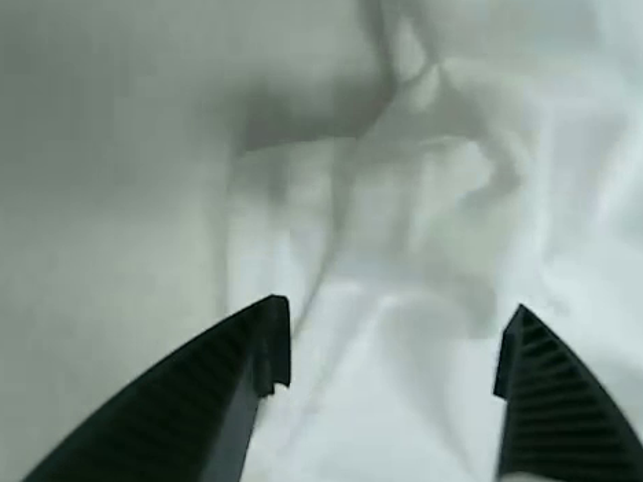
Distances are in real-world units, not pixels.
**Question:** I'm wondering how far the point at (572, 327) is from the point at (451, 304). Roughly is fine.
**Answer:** ~3 cm.

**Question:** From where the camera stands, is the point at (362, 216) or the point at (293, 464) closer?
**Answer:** The point at (362, 216).

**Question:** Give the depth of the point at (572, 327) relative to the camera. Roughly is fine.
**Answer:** ~17 cm.

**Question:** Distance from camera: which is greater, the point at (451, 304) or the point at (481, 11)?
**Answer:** The point at (451, 304).

